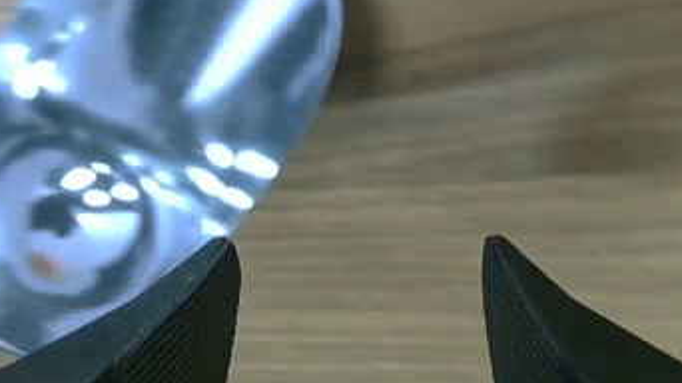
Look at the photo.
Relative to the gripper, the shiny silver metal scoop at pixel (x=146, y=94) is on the left.
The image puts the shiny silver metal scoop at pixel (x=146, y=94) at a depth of 16.6 centimeters.
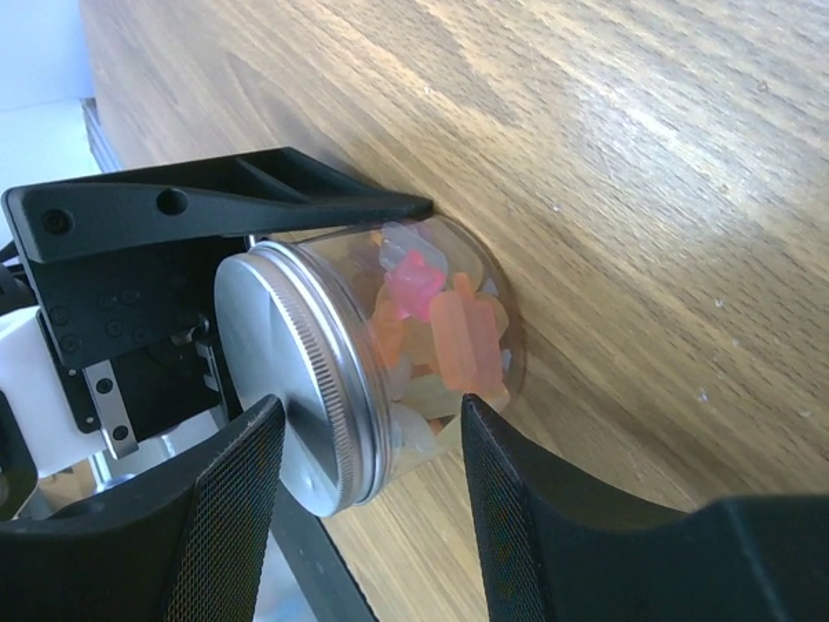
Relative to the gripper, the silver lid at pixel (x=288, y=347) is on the left.
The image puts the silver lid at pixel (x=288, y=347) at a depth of 13.5 centimeters.
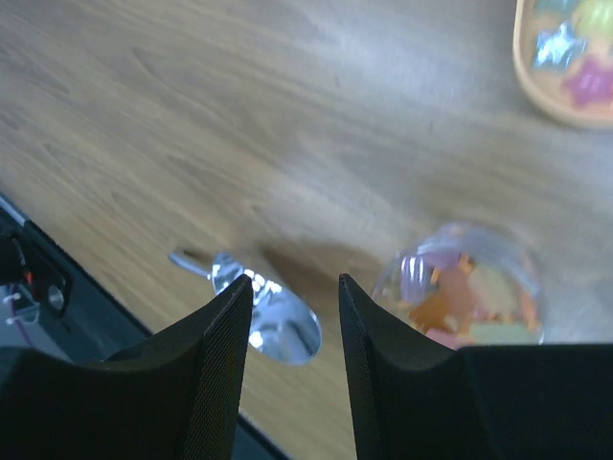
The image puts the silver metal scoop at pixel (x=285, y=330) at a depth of 22.7 centimeters.
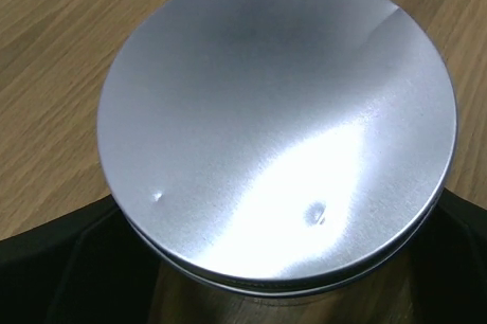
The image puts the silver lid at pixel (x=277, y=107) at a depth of 9.2 centimeters.
